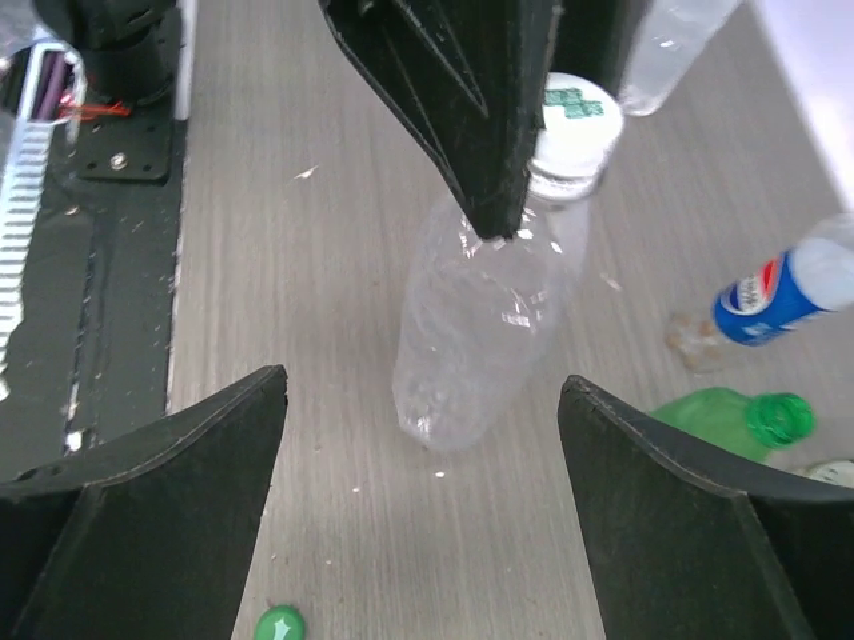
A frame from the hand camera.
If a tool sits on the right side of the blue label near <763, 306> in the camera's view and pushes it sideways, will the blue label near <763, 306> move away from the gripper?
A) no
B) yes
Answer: A) no
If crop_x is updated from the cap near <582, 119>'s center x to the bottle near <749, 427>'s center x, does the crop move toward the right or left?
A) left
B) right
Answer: B) right
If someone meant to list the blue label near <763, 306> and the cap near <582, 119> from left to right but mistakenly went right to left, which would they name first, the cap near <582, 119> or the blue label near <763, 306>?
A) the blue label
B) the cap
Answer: A) the blue label
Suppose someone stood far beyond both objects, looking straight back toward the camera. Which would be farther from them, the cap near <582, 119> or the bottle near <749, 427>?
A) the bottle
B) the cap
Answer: B) the cap
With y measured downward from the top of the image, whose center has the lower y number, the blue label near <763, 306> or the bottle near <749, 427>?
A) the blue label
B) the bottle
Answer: A) the blue label
